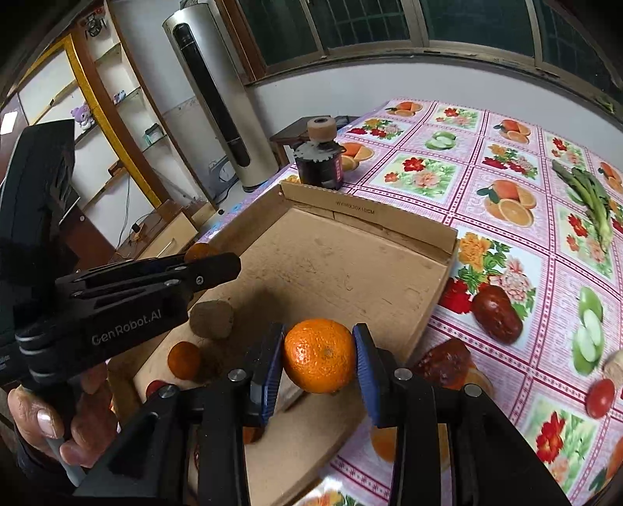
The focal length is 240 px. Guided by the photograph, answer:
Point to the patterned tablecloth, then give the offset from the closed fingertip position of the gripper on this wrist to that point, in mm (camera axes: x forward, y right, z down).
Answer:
(506,164), offset (118, 278, -190)

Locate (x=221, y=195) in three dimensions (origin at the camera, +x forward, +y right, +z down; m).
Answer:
(2.022, -0.888, -0.664)

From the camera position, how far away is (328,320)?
0.367ft

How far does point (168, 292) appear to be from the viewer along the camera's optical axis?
8.2 cm

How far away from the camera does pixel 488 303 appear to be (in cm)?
13.3

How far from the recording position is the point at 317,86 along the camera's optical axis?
1.23 meters

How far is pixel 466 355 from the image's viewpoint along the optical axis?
122 millimetres

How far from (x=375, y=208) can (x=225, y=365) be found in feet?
0.61

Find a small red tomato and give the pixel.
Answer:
(600,396)

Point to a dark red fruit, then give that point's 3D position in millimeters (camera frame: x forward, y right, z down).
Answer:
(497,314), at (127, 121, 32)

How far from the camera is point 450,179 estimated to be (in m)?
0.25

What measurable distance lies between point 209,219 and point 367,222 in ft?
6.33

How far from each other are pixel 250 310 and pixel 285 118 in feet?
6.16

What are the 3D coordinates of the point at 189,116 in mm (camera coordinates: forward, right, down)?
(1479, -1058, -1249)

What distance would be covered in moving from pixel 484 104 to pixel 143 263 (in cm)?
132.3

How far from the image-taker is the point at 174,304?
0.278ft

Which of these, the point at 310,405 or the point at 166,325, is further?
the point at 310,405

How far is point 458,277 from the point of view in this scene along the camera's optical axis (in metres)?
0.18

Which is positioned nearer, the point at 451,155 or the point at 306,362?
the point at 306,362

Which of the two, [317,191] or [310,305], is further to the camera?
[317,191]

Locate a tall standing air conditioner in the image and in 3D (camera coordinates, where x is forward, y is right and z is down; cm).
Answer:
[218, 97], at (125.4, -69.3, -118.9)
